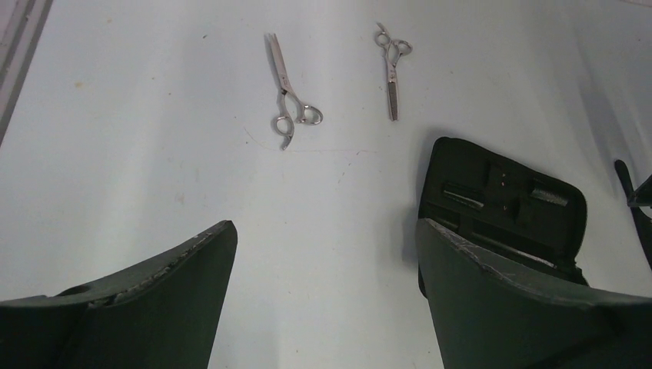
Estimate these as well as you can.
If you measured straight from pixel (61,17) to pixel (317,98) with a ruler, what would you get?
31.1 cm.
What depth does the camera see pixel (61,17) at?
38.2 cm.
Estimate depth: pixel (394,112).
43.6 cm.
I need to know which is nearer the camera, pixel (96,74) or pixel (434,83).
Pixel (96,74).
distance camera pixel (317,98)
42.2 cm.
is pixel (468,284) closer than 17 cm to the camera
Yes.
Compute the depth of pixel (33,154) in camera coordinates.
32.4 cm.
